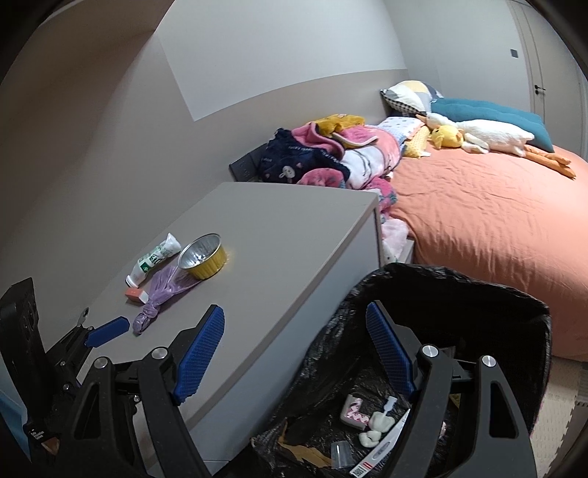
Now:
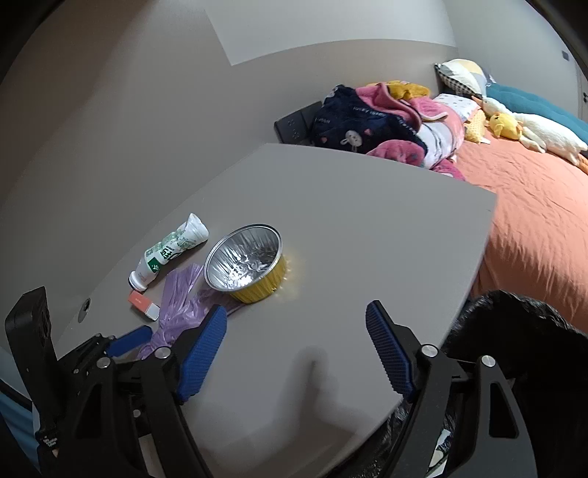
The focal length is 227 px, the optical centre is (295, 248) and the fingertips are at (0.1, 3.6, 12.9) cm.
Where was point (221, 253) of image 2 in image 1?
[188, 253]
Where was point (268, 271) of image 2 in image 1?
[211, 255]
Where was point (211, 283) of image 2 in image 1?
[182, 268]
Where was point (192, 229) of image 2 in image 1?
[170, 242]
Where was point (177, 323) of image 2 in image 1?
[160, 295]
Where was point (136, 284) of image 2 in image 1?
[131, 283]
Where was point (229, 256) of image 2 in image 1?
[194, 256]
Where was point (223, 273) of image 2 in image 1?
[189, 264]
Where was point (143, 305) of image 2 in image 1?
[137, 293]
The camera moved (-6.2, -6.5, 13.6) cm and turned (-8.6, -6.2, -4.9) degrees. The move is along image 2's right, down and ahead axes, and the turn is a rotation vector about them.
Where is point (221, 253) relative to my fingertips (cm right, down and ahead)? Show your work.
Match in image 1: (188, 253)
Lens distortion: small
Without the rotation = (188, 253) rotated by (8.6, 6.2, 4.9) degrees = (217, 211)
Parallax in y = 211 − 253 = -42 px
Pixels from centre = 211 − 248 = -37 px
Depth = (focal length × move down − pixels from centre × move ahead) / parallax = (227 × (-6.5) − (-37) × 13.6) / (-42) = (-1475.5 − (-503.2)) / (-42) = -972.3 / (-42) = 23.1 cm
Right of the camera ≈ -7.8 cm
Down from the camera ≈ 0.5 cm
From the fingertips = (right, down, depth) − fingertips = (-7.8, 0.5, 23.1) − (0.1, 3.6, 12.9) = (-7.9, -3.1, 10.2) cm
Between the fingers? no
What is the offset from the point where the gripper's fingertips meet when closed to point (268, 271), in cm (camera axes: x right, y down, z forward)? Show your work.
Match in image 1: (211, 255)
Lens distortion: small
Without the rotation = (211, 255) rotated by (8.6, 6.2, 4.9) degrees = (239, 215)
Parallax in y = 215 − 271 = -56 px
Pixels from centre = 215 − 248 = -33 px
Depth = (focal length × move down − pixels from centre × move ahead) / parallax = (227 × (-6.5) − (-33) × 13.6) / (-56) = (-1475.5 − (-448.8)) / (-56) = -1026.7 / (-56) = 18.3 cm
Right of the camera = (x − centre x) × depth / focal length = (268 − 295) × 18.3 / 227 = -2.2 cm
Down from the camera = (y − centre y) × depth / focal length = (271 − 248) × 18.3 / 227 = 1.9 cm
From the fingertips = (right, down, depth) − fingertips = (-2.2, 1.9, 18.3) − (0.1, 3.6, 12.9) = (-2.3, -1.7, 5.4) cm
Between the fingers? no
